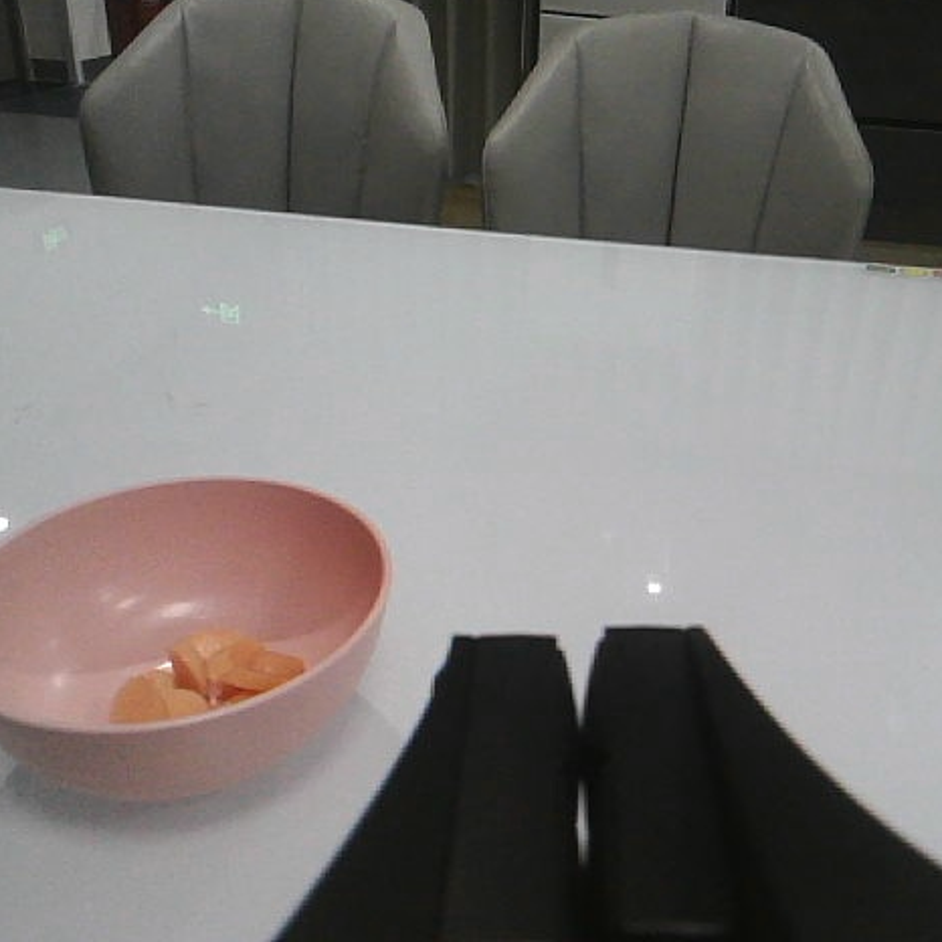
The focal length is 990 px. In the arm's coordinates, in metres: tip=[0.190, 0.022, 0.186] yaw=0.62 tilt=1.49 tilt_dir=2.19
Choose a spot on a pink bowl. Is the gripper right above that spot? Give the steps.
Pink bowl: pixel (83, 599)
Where the gripper would land: (582, 706)
Offset right in the image ≈ -0.167 m
Offset up in the image ≈ 0.195 m
Image right, in the arm's axes = (cos(yaw), sin(yaw)) = (cos(0.62), sin(0.62)) = (0.814, 0.581)
Image up, in the arm's axes = (-sin(yaw), cos(yaw)) = (-0.581, 0.814)
Move = offset right * image right + offset up * image up = -0.167 * (0.814, 0.581) + 0.195 * (-0.581, 0.814) = (-0.249, 0.062) m
Target = tip + move = (0.190, 0.022) + (-0.249, 0.062) = (-0.059, 0.084) m
Length of the move = sqrt((-0.249)^2 + 0.062^2) = 0.257 m
Lined up (within 0.02 m)? 0.257 >= 0.02, so no
